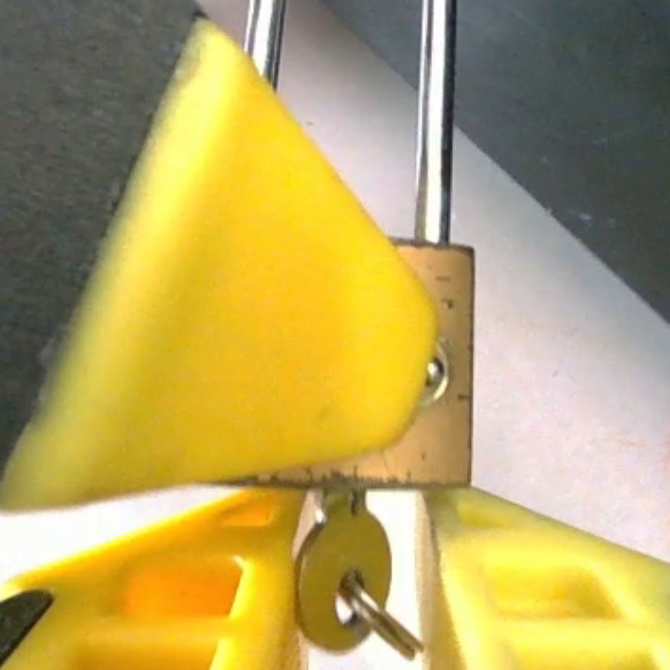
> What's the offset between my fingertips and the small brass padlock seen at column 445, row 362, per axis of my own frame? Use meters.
right 0.008; up 0.026; back 0.004
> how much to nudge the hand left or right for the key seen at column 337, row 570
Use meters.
left 0.003
